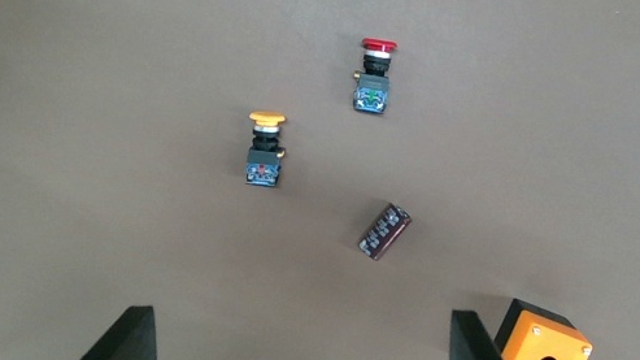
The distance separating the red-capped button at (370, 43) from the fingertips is 41.1cm.
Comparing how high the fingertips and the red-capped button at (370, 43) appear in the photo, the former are lower.
